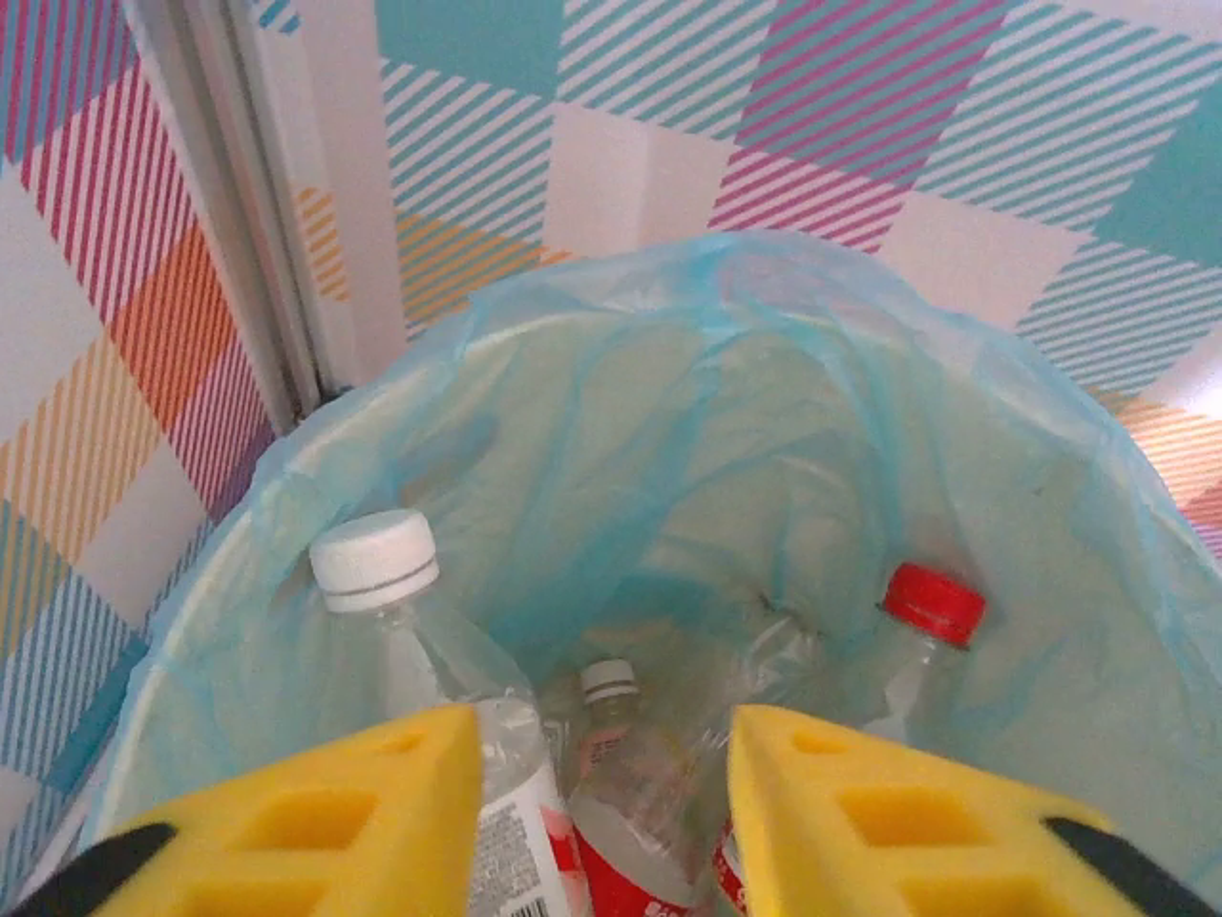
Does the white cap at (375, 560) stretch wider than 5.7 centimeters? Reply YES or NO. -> NO.
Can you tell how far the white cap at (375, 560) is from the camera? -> Approx. 16.7 centimeters.
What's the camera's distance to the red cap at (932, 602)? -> Approx. 24.5 centimeters.
